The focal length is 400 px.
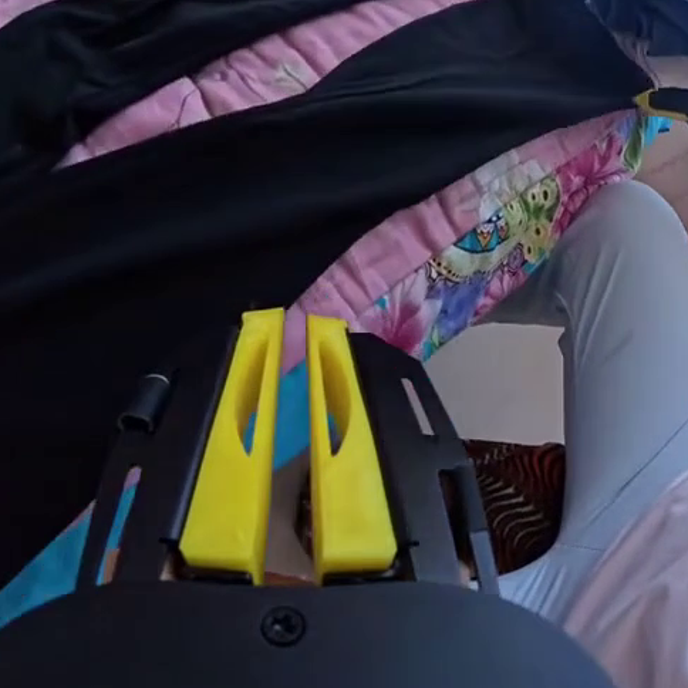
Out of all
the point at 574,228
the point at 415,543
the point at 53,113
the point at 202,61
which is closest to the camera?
the point at 415,543

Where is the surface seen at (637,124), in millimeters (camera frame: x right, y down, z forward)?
(521, -360, 524)

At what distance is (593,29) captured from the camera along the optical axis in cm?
41.6

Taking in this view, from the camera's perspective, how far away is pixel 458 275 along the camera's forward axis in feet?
1.198

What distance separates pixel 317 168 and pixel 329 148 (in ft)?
0.068

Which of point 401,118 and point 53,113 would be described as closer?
point 53,113

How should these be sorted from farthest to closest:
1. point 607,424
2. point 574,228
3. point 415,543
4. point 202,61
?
point 574,228
point 607,424
point 202,61
point 415,543

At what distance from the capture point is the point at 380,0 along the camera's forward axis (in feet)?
1.110

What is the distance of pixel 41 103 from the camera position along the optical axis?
7.84 inches

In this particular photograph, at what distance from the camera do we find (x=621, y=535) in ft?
0.906

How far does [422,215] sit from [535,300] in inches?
10.38

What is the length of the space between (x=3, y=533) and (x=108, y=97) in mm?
308

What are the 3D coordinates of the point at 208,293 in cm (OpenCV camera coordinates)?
(-8.5, -3.1, 24.0)

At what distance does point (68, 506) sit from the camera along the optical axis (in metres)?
0.197

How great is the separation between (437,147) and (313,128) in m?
0.114

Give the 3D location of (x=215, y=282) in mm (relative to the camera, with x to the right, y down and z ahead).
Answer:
(-81, -39, 242)

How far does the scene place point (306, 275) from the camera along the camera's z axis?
0.272 meters

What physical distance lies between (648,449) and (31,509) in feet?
1.606

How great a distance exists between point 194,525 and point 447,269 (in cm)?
32.4

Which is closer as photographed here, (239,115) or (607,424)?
(239,115)

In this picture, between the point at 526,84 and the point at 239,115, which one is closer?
the point at 239,115

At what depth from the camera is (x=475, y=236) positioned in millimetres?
357

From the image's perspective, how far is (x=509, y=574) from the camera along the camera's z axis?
31.8 cm
